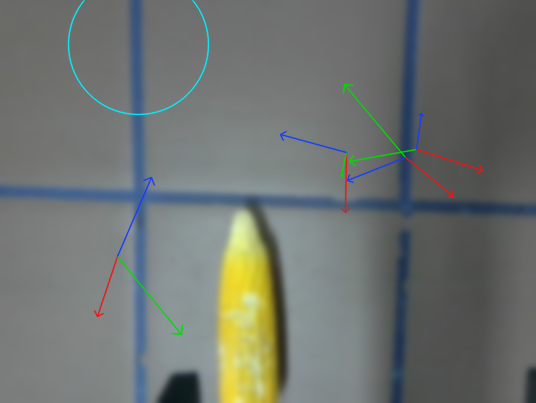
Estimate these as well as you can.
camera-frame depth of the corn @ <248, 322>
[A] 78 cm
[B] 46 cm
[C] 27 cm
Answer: [B] 46 cm
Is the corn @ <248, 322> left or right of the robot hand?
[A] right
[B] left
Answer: [B] left
